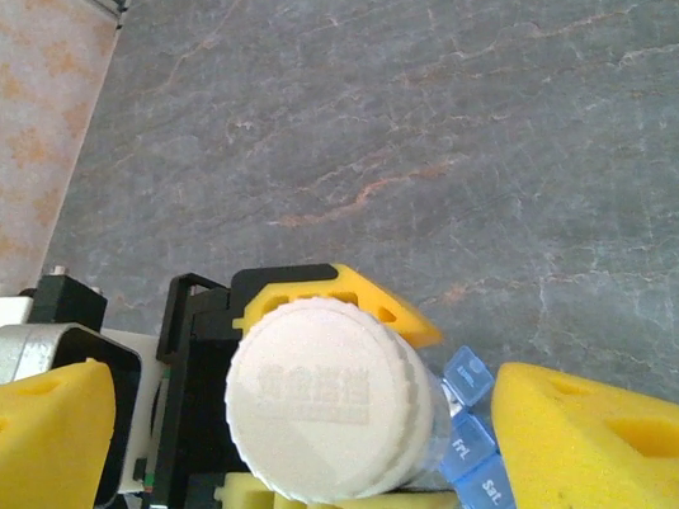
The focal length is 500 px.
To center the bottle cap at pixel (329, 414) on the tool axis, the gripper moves 0.2 inches right and 0.5 inches down.
